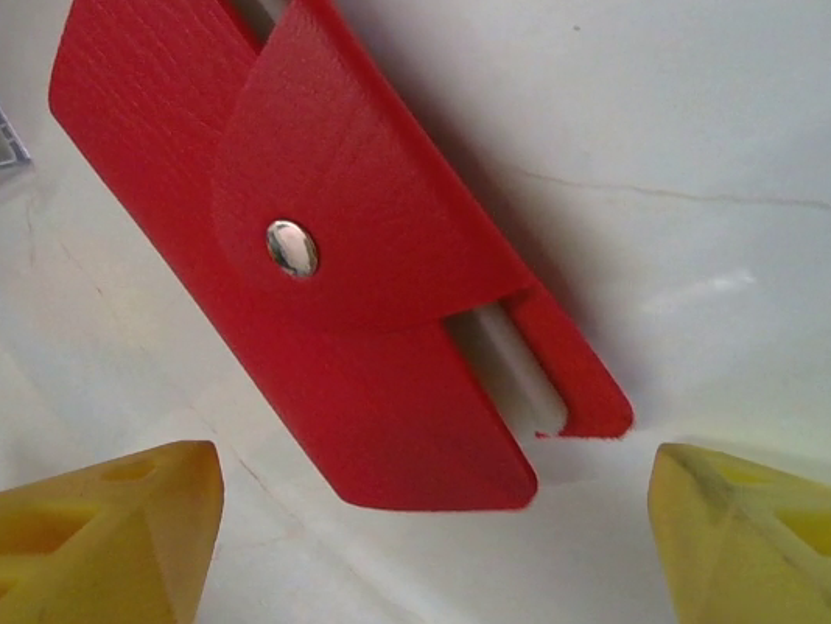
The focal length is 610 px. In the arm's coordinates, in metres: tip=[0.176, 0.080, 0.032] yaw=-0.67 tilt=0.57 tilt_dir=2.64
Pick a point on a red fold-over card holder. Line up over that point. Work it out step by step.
Red fold-over card holder: at (218, 131)
Where the gripper would land: (462, 437)
Offset right in the image ≈ -0.044 m
Offset up in the image ≈ 0.044 m
Image right, in the arm's axes = (cos(yaw), sin(yaw)) = (cos(-0.67), sin(-0.67)) = (0.784, -0.621)
Image up, in the arm's axes = (-sin(yaw), cos(yaw)) = (0.621, 0.784)
Move = offset right * image right + offset up * image up = -0.044 * (0.784, -0.621) + 0.044 * (0.621, 0.784) = (-0.007, 0.062) m
New position = tip + move = (0.176, 0.080) + (-0.007, 0.062) = (0.169, 0.142) m
Length of the move = sqrt((-0.007)^2 + 0.062^2) = 0.062 m
Lined up already (within 0.02 m)? 0.062 >= 0.02, so no
